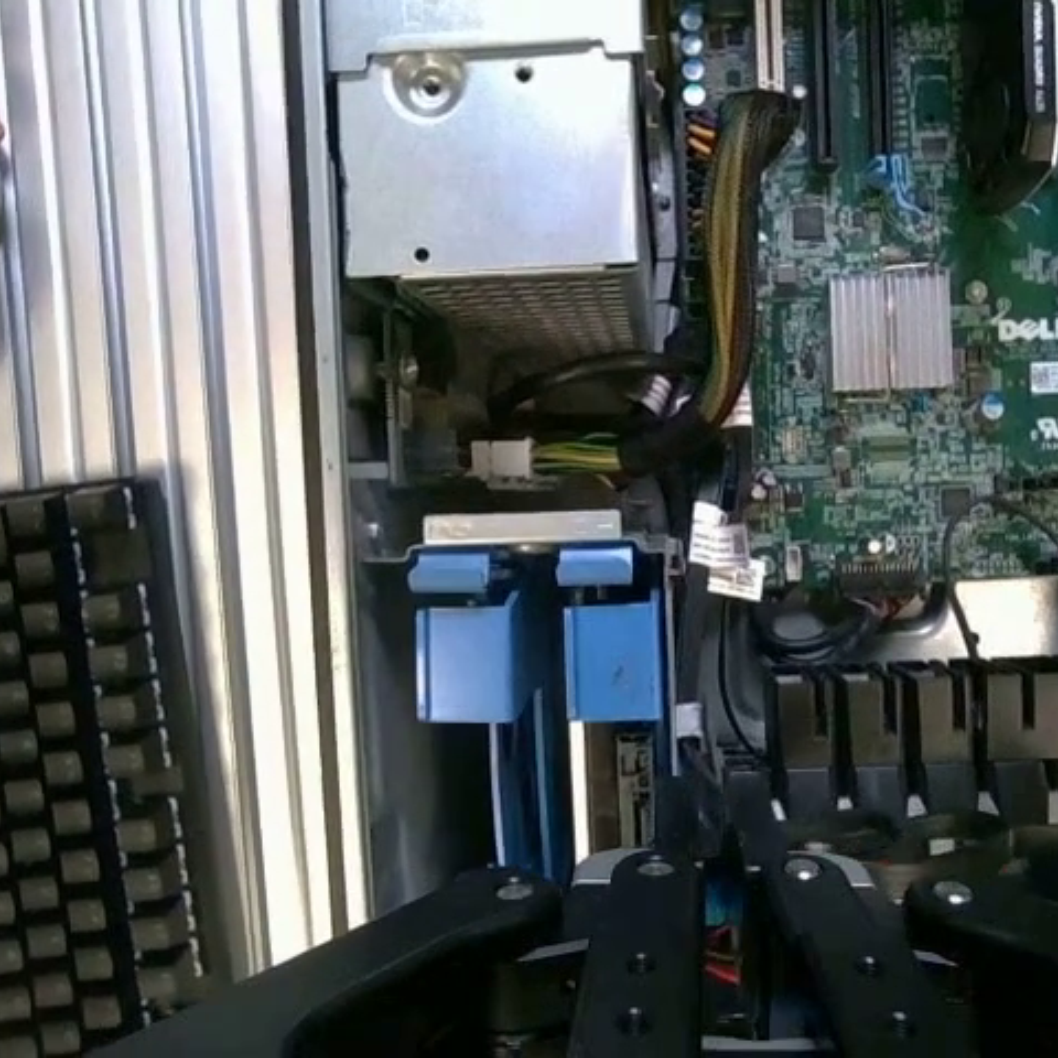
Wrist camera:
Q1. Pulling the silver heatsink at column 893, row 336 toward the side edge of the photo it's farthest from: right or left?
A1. Left.

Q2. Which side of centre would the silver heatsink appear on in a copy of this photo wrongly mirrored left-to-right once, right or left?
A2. Left.

